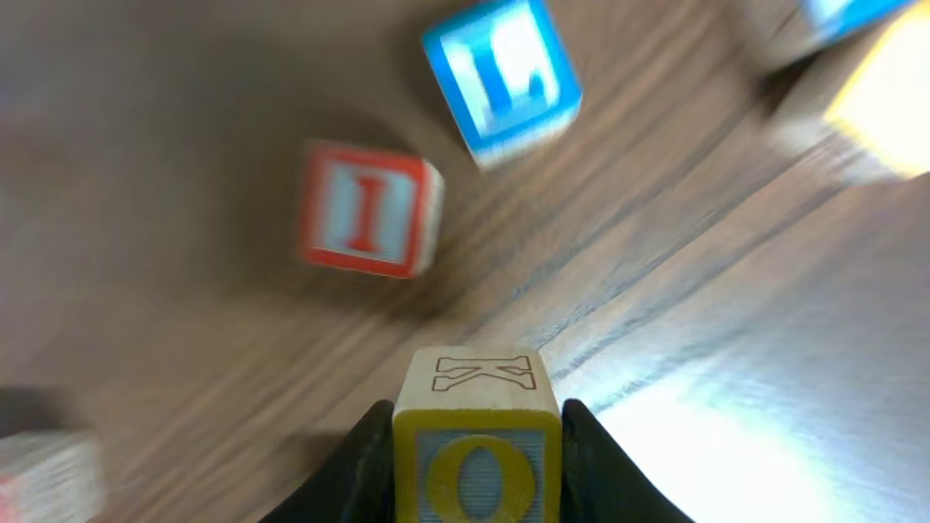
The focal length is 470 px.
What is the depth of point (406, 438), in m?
0.08
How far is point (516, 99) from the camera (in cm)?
11.2
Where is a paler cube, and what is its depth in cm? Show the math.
Location: (372, 189)
Endpoints: (358, 271), (379, 151)
Apparent span = sqrt((379 - 358)^2 + (271 - 151)^2) = 122 px
Actual span: about 3.0 cm
Distance from the camera = focal length * actual span / apparent span = 470 * 3.0 / 122 = 11.6 cm
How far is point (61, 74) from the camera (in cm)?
14.7
